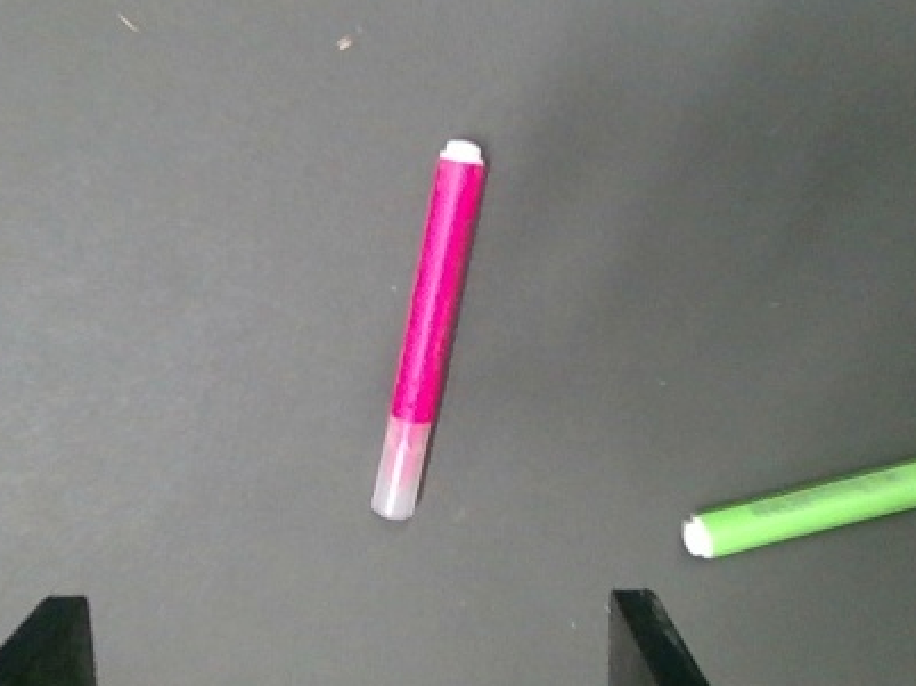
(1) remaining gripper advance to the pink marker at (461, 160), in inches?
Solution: Close to 5.9 inches.
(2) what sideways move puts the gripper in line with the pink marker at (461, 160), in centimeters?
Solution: For the pink marker at (461, 160): 2.8 centimeters to the right.
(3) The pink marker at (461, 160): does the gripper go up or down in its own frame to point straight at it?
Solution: To aim directly at the pink marker at (461, 160), the end effector must shift, in its own frame, up.
